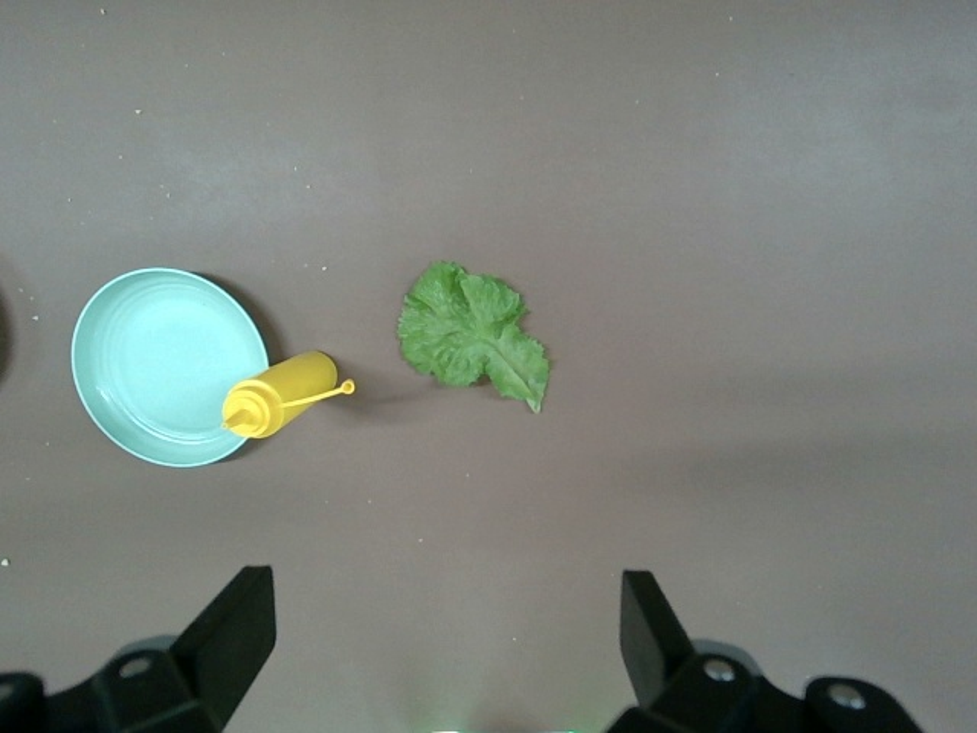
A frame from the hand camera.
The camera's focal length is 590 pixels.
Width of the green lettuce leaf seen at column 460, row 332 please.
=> 14.1 cm
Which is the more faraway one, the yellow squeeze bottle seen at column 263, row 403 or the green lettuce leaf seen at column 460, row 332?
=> The green lettuce leaf
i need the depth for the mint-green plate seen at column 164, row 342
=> 58.8 cm
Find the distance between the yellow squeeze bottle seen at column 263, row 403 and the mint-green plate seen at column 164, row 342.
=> 22.3 cm
